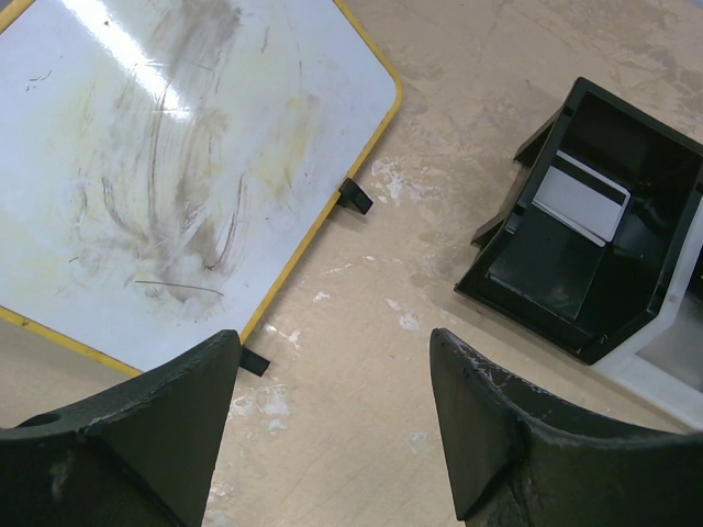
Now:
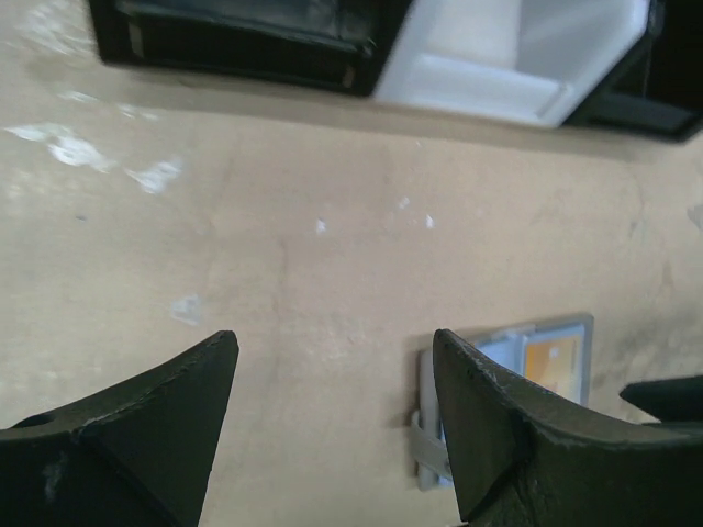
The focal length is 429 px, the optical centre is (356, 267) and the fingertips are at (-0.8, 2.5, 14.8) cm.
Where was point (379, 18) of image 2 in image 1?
[618, 326]
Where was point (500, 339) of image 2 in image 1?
out of view
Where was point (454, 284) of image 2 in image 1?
out of view
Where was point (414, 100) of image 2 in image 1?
[618, 379]
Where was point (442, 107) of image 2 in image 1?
[636, 391]
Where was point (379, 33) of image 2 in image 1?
[612, 333]
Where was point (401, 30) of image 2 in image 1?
[629, 338]
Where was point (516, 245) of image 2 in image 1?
out of view
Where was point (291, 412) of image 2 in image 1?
out of view
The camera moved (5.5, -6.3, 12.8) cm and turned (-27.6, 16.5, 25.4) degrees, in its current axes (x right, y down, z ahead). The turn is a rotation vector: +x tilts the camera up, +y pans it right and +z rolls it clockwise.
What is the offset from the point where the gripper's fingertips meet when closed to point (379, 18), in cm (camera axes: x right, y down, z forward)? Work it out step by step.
In image 1: (618, 326)
Lens distortion: too large to triangulate
Estimated depth ≈ 18.3 cm
Right of the camera ≈ 1.0 cm
Down from the camera ≈ -10.8 cm
From the fingertips = (right, down, depth) − fingertips = (1.0, -10.8, 18.3) − (-0.8, 2.5, 14.8) = (1.8, -13.3, 3.5) cm
If I closed now, would that point be between the fingertips? no
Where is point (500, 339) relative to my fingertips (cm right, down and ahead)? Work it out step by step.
In image 1: out of view, so can't triangulate
Estimated depth ≈ 30.2 cm
Right of the camera = (x − centre x) × depth / focal length = (500 − 356) × 30.2 / 429 = 10.1 cm
Down from the camera = (y − centre y) × depth / focal length = (339 − 267) × 30.2 / 429 = 5.1 cm
From the fingertips = (right, down, depth) − fingertips = (10.1, 5.1, 30.2) − (-0.8, 2.5, 14.8) = (10.9, 2.6, 15.4) cm
If I closed now, would that point be between the fingertips? no
